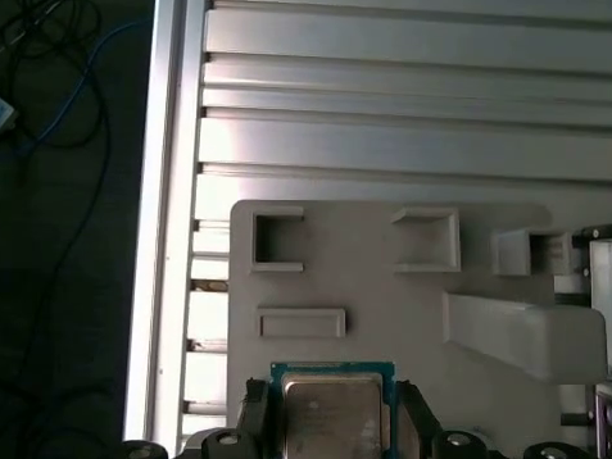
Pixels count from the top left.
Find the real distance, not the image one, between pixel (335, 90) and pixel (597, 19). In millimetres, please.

~202mm

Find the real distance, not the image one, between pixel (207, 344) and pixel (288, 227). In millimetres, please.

~95mm

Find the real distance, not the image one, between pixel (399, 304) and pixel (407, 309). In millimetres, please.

~6mm

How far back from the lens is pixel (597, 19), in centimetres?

That's 36.6cm.

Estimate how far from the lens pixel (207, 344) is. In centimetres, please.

Somewhere near 34.1cm.

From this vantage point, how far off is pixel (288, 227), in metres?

Looks like 0.338m.

